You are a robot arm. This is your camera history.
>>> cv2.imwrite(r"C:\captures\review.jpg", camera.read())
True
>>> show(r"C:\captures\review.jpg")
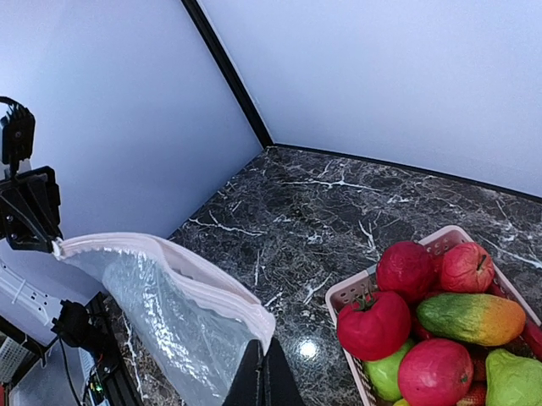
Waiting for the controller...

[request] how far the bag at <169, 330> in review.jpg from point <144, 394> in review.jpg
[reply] 0.442 m
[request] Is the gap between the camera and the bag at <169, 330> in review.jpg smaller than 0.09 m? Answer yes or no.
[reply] no
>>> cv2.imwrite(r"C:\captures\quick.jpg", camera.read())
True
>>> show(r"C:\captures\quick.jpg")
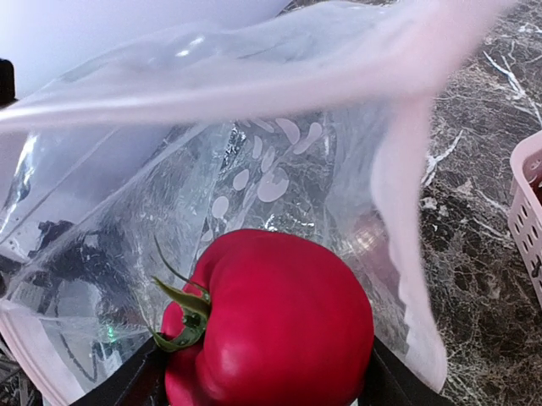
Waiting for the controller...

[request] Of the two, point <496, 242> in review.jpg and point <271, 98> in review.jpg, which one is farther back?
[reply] point <271, 98> in review.jpg
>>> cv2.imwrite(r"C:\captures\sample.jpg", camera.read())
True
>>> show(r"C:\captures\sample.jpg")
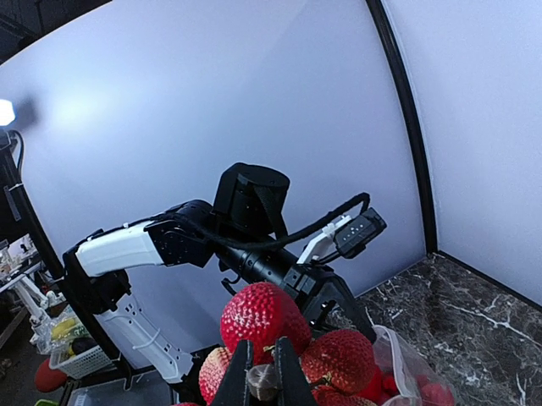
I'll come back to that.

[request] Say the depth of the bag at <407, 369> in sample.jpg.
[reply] 0.219 m
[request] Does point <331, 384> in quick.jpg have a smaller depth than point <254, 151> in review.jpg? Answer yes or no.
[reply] yes
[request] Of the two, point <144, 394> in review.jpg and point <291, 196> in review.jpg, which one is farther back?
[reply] point <291, 196> in review.jpg
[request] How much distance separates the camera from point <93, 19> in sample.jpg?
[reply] 0.496 m
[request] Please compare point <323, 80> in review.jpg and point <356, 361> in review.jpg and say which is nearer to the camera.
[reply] point <356, 361> in review.jpg
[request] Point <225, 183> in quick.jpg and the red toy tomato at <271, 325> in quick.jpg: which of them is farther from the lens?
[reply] point <225, 183> in quick.jpg
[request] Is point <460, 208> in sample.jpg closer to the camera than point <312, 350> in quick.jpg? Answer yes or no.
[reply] no
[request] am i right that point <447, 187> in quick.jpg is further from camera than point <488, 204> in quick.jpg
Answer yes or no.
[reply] yes
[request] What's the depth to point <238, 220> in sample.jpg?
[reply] 0.306 m
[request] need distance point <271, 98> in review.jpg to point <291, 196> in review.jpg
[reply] 0.315 m
